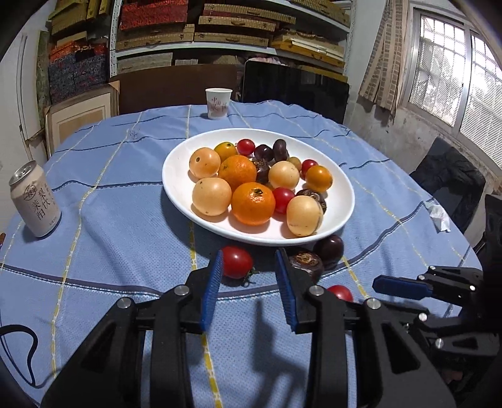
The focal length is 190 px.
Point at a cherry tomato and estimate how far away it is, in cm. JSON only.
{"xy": [237, 262], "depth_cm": 15.1}
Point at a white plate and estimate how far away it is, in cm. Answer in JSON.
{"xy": [340, 201], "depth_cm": 23.6}
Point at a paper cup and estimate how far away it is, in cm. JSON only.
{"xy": [218, 104], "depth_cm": 45.4}
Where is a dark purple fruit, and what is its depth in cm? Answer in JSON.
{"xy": [329, 248], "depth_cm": 17.2}
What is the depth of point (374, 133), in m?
1.33
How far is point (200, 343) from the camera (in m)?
0.12
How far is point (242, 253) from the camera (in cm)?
15.7
